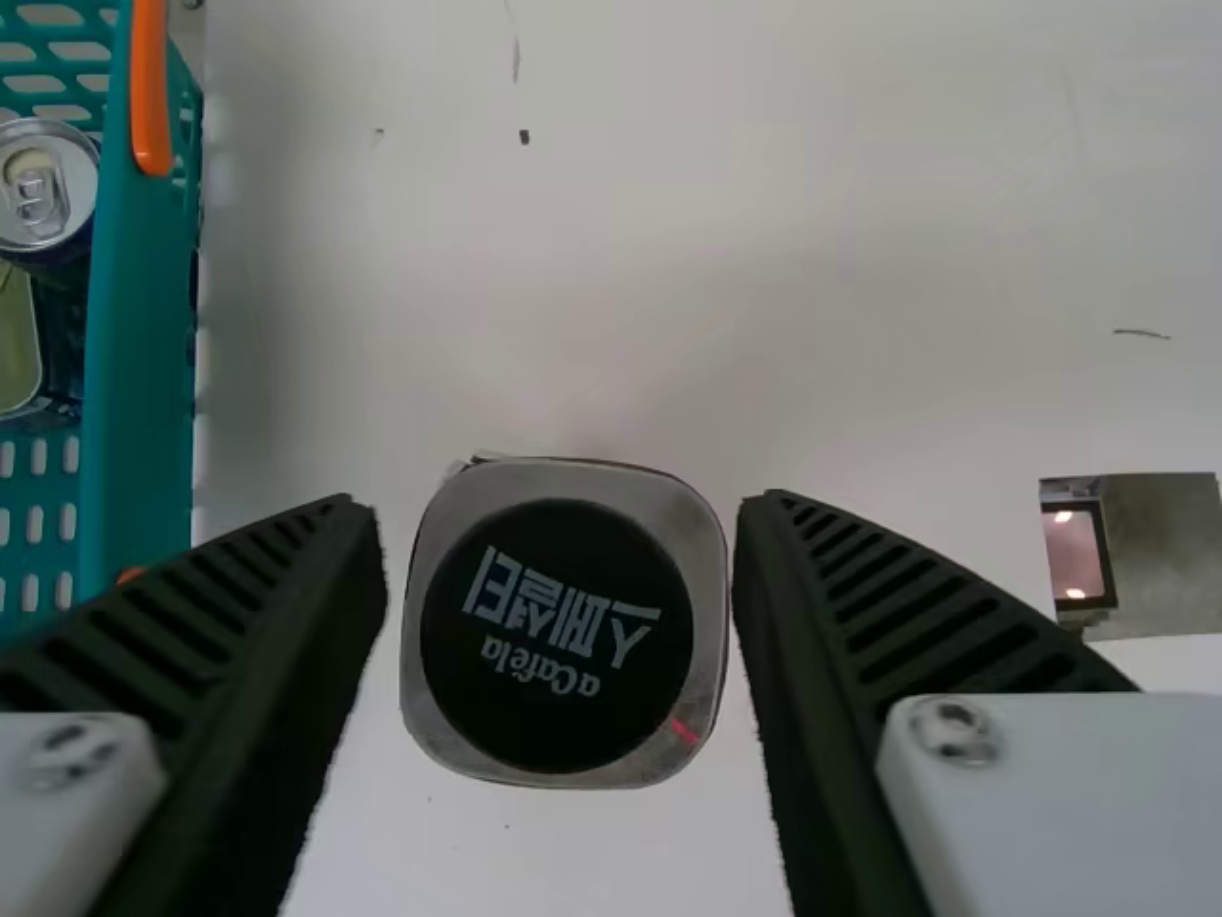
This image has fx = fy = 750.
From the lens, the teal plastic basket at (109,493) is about 20.9 cm away.
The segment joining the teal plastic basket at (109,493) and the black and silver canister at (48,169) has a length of 15.6 cm.
